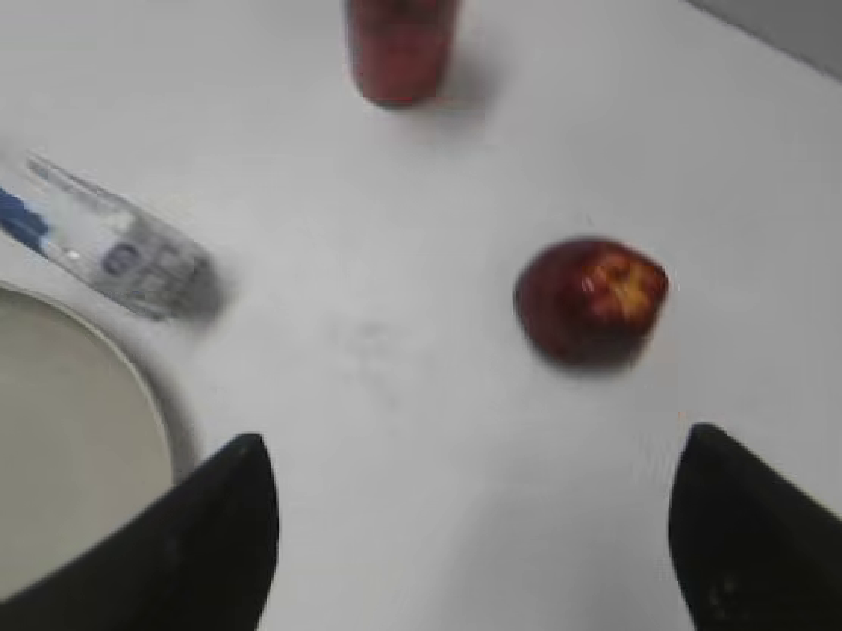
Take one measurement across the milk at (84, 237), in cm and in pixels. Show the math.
True span ≈ 3.8 cm
Edge pixels: (66, 268), (111, 192)
Span in pixels = √((111 − 66)² + (268 − 192)²) = 88 px
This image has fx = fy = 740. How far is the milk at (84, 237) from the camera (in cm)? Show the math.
Depth = focal length × true span / span in pixels = 740 × 3.8 / 88 = 32.0 cm
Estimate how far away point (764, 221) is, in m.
0.414
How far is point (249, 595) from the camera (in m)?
0.107
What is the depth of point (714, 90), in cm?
41.9
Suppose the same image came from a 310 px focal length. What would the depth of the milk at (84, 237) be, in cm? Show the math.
Depth = focal length × true span / span in pixels = 310 × 3.8 / 88 = 13.4 cm
